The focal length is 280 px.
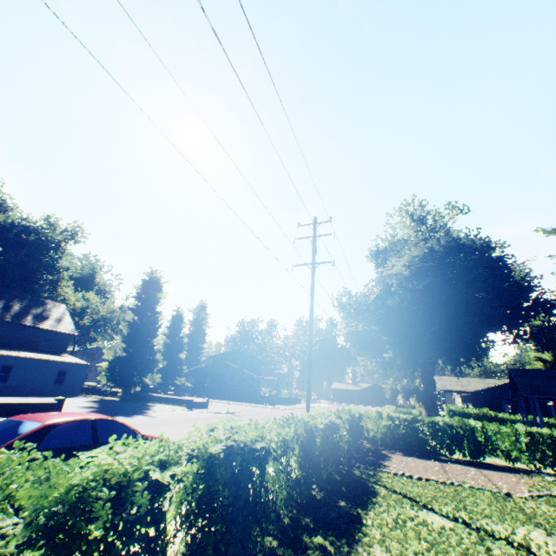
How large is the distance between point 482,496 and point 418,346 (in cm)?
2021

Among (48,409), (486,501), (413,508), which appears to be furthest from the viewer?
(48,409)

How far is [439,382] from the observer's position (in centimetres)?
4453

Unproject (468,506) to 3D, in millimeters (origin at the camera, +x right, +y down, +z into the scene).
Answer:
(5070, 6063, 7391)

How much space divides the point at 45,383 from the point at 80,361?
3.86 meters

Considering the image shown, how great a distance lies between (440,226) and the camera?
2872 centimetres

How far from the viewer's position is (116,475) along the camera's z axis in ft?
8.46

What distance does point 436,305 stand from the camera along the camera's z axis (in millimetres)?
27594

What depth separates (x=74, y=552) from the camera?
224cm

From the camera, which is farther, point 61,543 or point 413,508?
point 413,508

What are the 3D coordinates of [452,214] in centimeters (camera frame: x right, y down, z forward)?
(1880, -689, 3000)

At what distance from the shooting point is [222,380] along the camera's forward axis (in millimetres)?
51500

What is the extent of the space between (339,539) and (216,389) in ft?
164

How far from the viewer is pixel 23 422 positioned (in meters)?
5.25

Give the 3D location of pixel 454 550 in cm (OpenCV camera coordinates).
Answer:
(325, 501, 511)

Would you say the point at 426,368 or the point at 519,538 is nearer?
the point at 519,538

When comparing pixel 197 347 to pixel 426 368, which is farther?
pixel 197 347

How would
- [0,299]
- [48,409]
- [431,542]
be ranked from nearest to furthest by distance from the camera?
[431,542], [48,409], [0,299]

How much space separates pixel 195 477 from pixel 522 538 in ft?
23.7

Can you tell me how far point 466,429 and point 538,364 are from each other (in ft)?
163

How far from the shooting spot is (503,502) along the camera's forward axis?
7.77 m

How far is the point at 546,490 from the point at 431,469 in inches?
137

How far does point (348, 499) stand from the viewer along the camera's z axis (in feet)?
24.0
